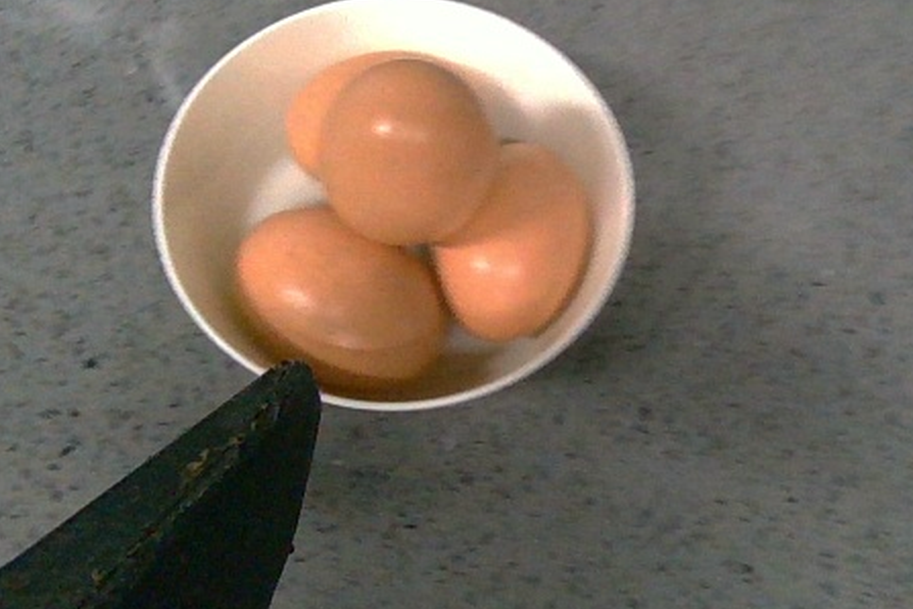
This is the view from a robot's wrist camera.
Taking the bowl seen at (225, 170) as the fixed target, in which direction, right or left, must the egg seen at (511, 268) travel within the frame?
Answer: left
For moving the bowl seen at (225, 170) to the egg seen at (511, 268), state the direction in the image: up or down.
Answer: down
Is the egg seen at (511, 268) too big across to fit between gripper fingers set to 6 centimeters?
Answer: No.
